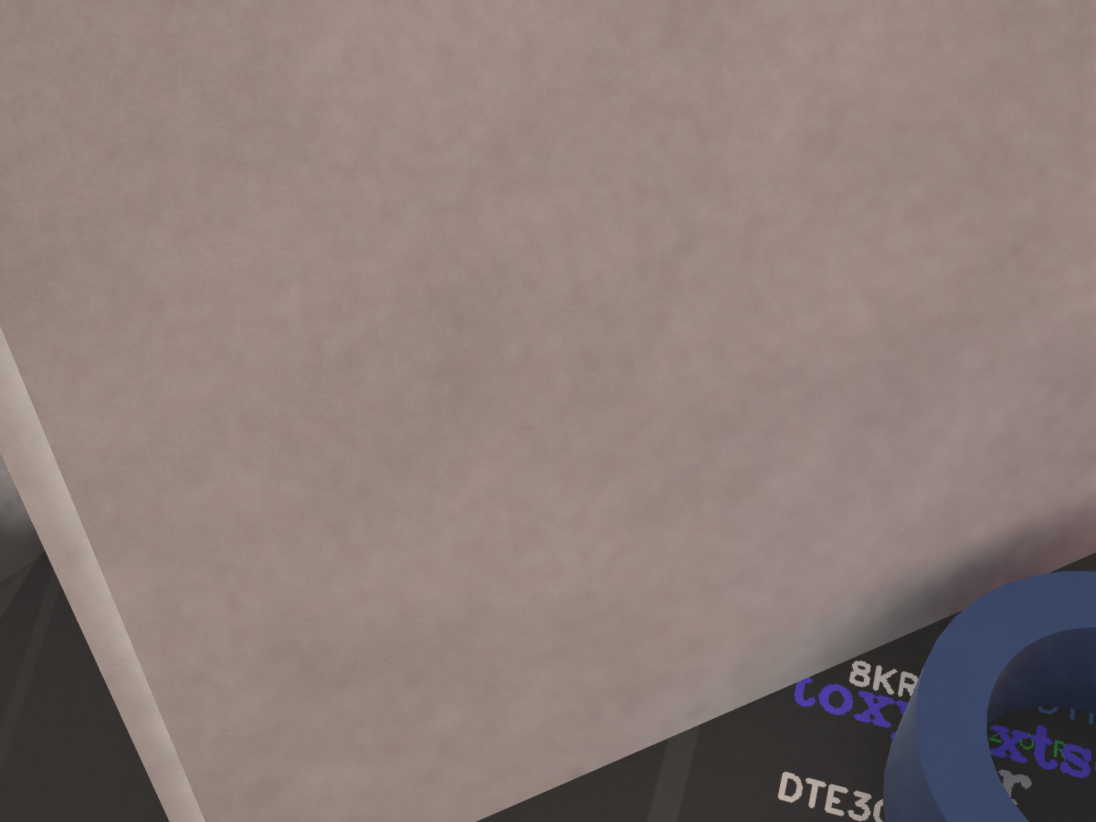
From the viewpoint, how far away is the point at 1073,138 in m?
0.31

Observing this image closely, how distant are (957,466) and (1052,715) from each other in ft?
0.35

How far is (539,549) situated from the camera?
33.7 cm

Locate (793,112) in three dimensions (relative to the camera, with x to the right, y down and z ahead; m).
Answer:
(0.045, -0.054, 0.266)

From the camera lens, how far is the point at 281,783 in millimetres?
365

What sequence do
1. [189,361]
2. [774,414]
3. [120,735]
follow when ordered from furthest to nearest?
[120,735] > [774,414] > [189,361]

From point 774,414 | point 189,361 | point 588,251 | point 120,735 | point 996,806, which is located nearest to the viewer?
point 189,361

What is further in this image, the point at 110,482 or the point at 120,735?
the point at 120,735

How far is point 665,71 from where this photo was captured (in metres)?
0.24

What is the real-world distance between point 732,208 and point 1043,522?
22.9 cm

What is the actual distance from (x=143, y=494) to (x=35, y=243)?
0.210 feet

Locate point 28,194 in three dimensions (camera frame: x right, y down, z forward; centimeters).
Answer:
(-7.4, -3.1, 20.7)

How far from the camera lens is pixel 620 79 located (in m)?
0.24

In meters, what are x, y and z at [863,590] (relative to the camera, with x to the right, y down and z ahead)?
(0.094, 0.053, 0.435)

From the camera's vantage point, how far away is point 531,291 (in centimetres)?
27.0

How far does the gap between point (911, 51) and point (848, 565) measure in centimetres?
18.7

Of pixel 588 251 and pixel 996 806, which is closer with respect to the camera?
pixel 588 251

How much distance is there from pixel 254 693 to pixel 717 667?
0.504 ft

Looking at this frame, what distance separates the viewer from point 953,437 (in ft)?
1.27

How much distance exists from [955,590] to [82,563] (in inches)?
11.47

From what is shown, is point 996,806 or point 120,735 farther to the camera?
point 120,735

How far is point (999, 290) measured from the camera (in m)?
0.34

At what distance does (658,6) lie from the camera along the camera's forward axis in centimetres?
23.3
